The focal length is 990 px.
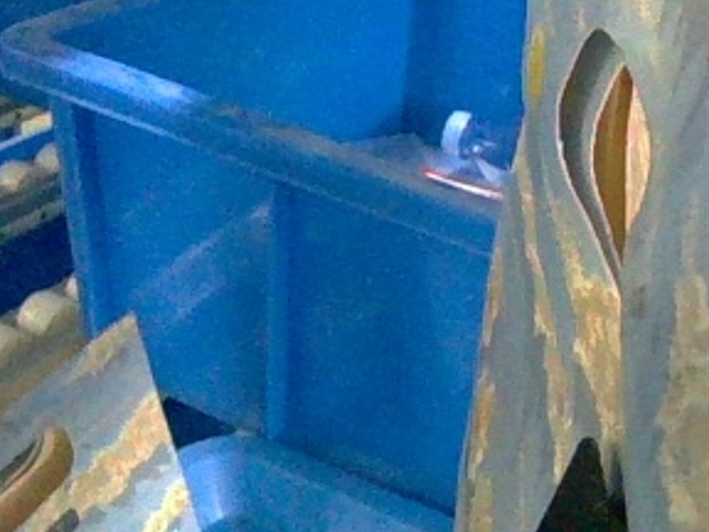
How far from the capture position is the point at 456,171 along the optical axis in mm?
678

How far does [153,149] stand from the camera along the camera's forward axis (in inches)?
15.85

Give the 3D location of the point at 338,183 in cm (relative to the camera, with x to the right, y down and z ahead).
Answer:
(-0.5, -2.9, 35.2)

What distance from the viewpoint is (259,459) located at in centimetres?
44.7

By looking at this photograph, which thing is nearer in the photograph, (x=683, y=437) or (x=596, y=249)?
(x=683, y=437)

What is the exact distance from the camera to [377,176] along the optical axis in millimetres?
345

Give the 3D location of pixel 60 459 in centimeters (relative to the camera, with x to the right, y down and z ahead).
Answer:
(-8.4, 5.6, 30.7)

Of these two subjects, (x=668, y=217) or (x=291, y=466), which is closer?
(x=668, y=217)

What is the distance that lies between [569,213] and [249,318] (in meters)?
0.317

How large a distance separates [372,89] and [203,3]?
19.9cm

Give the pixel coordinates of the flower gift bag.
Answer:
(638, 222)

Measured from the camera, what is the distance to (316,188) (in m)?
0.357

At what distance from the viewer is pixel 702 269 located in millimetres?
70

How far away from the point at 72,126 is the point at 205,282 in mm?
81

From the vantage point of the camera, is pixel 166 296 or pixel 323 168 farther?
pixel 166 296

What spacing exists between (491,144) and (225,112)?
13.10 inches

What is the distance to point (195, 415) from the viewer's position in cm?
50.0

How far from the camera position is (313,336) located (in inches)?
16.05
